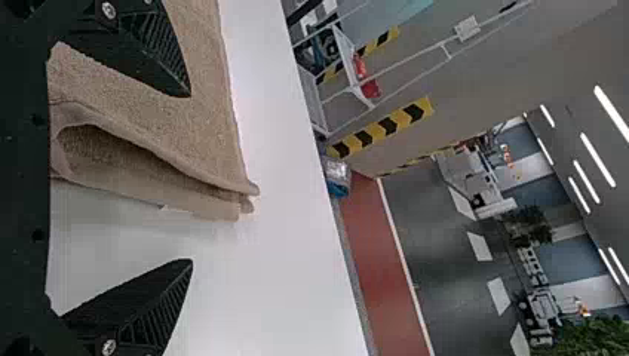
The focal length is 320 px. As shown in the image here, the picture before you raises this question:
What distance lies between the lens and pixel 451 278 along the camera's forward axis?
4.040 metres

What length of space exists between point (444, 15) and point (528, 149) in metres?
12.404

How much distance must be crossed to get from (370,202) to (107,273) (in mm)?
2769

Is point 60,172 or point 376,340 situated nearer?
point 60,172

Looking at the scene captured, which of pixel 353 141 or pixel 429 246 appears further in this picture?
pixel 429 246

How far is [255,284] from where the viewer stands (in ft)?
0.939

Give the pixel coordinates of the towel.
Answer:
(215,126)

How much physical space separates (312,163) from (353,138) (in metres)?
1.870

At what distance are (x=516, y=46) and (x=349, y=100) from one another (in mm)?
1051

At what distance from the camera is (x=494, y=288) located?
19.620ft

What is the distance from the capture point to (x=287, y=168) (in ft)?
1.298

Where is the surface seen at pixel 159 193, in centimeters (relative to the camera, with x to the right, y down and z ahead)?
(-11.5, 1.2, 23.1)

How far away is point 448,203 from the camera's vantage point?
5734mm

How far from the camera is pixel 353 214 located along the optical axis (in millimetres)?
2542

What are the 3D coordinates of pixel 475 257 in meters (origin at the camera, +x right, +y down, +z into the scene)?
(2.802, 1.450, 5.751)

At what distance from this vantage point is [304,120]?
1.572 feet

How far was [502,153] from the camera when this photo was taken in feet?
37.712

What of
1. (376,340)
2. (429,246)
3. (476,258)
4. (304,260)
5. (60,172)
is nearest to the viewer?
(60,172)
